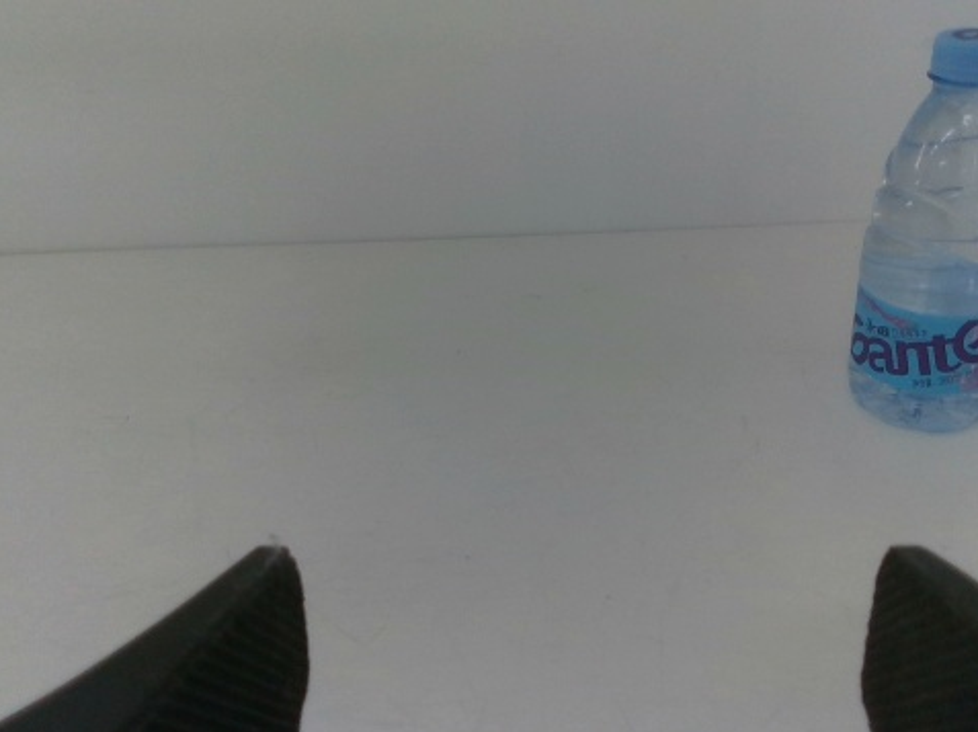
The left-right offset of the bottle with respect to the end effector is 6.1 inches to the right.
Counting only the direction the gripper points, the bottle is ahead of the jaw tips by 10.3 inches.
